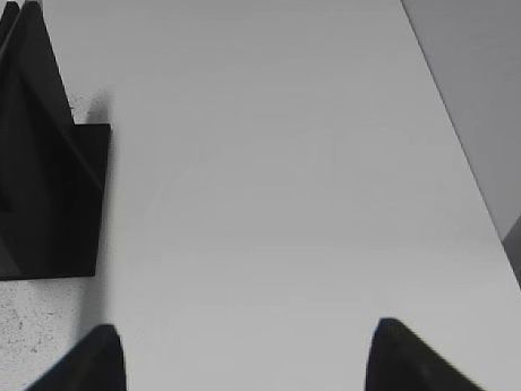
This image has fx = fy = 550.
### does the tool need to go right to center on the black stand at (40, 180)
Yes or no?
No.

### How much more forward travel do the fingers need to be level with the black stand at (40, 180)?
26.3 centimetres.

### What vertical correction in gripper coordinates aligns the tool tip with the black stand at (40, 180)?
Down 3.8 centimetres.

